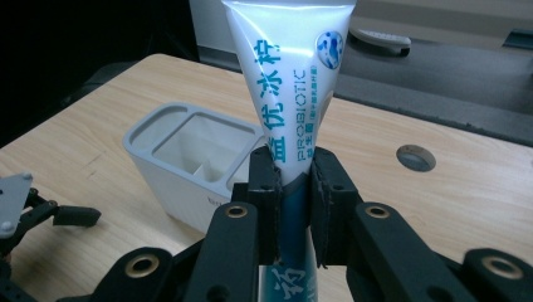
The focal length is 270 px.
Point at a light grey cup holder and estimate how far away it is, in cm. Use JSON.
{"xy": [189, 145], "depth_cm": 28.0}
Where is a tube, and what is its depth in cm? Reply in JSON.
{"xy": [289, 33], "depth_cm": 7.5}
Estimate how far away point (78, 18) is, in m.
1.271
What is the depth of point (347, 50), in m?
1.780
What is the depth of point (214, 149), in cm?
29.1
